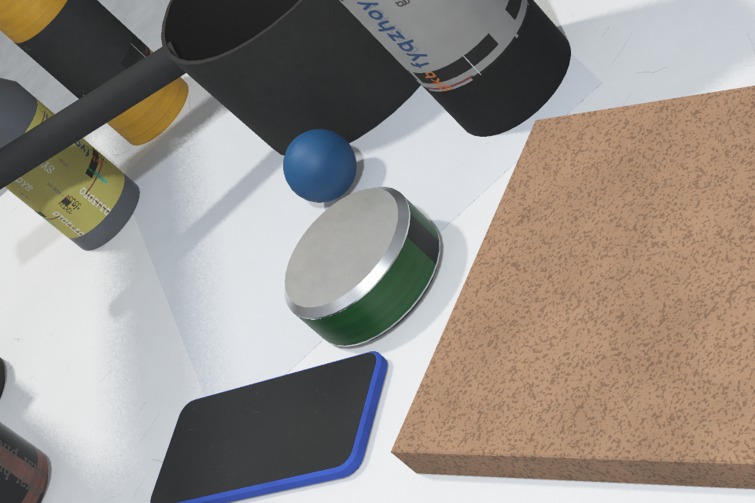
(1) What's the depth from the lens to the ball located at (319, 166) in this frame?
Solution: Relative to the camera, the ball located at (319, 166) sits at a depth of 96 cm.
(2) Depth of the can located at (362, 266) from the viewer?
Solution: Looking through the camera, the can located at (362, 266) is about 86 cm away.
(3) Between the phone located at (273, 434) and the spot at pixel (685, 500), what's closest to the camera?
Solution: Between the phone located at (273, 434) and the spot at pixel (685, 500), the lens is nearest to the spot at pixel (685, 500).
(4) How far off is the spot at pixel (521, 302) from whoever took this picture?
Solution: The spot at pixel (521, 302) appears at a camera distance of 79 cm.
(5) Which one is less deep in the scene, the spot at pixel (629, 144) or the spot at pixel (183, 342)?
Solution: When the spot at pixel (629, 144) and the spot at pixel (183, 342) are compared by distance to the camera, the closer is the spot at pixel (629, 144).
